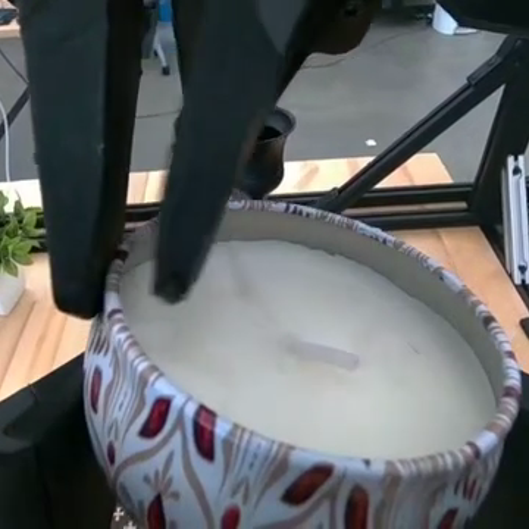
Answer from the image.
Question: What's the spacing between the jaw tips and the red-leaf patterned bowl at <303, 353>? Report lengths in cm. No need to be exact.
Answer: I estimate 2 cm.

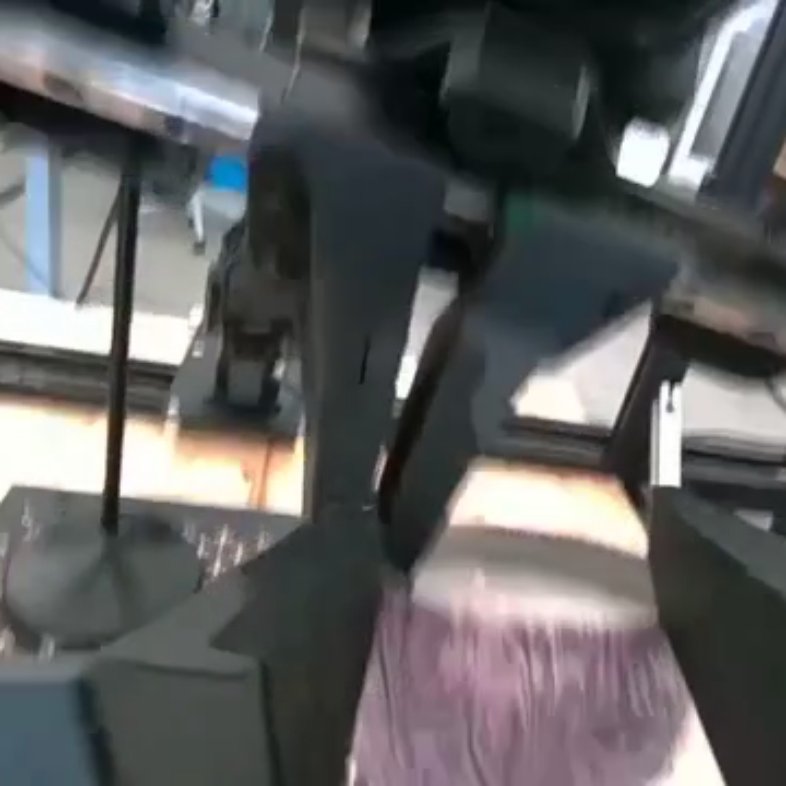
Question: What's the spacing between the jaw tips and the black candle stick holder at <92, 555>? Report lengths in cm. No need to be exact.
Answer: I estimate 21 cm.

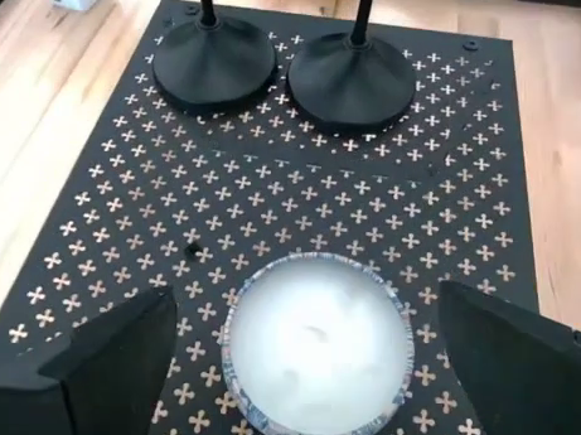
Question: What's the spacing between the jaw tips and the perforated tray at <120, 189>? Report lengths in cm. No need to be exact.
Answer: I estimate 12 cm.

